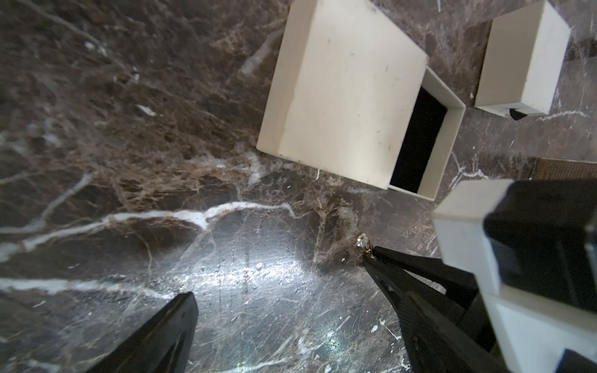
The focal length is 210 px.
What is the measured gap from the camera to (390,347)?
24.9 cm

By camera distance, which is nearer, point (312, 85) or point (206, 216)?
point (312, 85)

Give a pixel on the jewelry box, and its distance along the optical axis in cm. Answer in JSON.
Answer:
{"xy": [349, 87], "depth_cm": 10.4}

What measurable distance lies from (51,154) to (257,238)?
10.3cm

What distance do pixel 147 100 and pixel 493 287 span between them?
0.164 meters

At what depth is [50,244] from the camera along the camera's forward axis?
0.304 feet

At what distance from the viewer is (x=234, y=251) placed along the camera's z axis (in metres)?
0.133

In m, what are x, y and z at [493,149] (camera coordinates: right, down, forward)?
(0.252, -0.044, 0.265)

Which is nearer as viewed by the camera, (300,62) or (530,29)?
(300,62)

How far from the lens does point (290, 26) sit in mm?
111

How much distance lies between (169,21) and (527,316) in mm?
184

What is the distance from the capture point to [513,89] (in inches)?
7.64

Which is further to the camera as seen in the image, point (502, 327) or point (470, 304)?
point (470, 304)

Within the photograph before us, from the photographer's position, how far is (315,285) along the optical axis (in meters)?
0.172

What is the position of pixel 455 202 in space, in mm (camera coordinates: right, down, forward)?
(71, 7, 92)

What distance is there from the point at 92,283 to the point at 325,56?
15.2 centimetres

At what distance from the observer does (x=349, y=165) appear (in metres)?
0.114

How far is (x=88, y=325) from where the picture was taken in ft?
0.346
